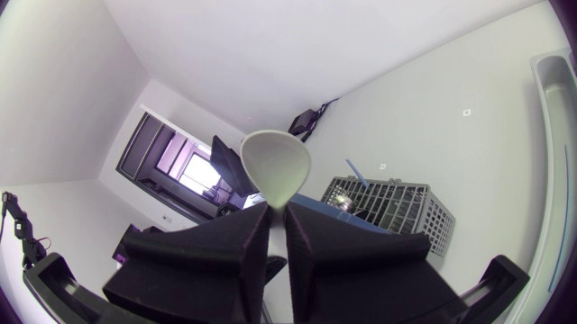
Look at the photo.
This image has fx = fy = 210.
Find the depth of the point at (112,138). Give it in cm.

About 216.4 centimeters.

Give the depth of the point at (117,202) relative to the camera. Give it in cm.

About 227.5 centimeters.

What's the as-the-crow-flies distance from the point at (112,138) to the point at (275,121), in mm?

About 2357 millimeters.

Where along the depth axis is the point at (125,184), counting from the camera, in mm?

About 2320 millimeters.

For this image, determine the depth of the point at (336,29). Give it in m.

About 0.578 meters.

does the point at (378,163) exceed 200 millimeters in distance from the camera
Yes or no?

Yes.

